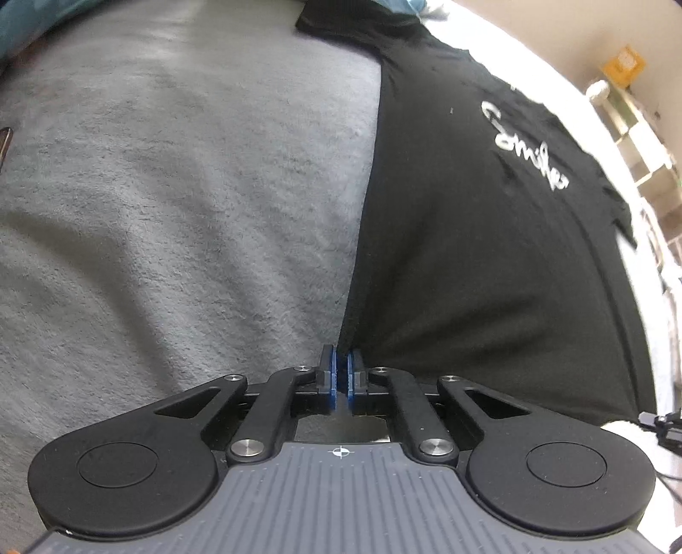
From this vantage point, how far off is pixel (335, 208)? Tell me briefly.
=> Close to 0.237 m.
Answer this for the image: pixel (323, 93) closer to the camera than the fuzzy gray blanket @ (171, 213)?
=> no
Distance of pixel (197, 234) from the lens? Tell me briefly.
=> About 0.196 m from the camera.
what is distance between pixel (284, 215) and the fuzzy gray blanket @ (171, 213)
Tell me briefly.
=> Straight line: 0.083 m.
